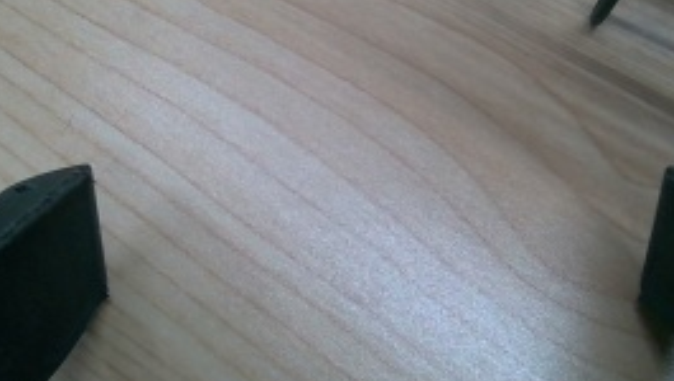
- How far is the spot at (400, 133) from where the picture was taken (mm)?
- 111mm.
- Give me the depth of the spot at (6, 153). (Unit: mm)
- 108mm.
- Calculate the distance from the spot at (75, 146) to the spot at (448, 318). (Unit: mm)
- 79mm.
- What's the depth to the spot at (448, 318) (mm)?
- 98mm.
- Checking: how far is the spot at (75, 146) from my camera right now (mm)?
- 109mm.
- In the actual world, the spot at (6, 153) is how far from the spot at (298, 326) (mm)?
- 68mm.
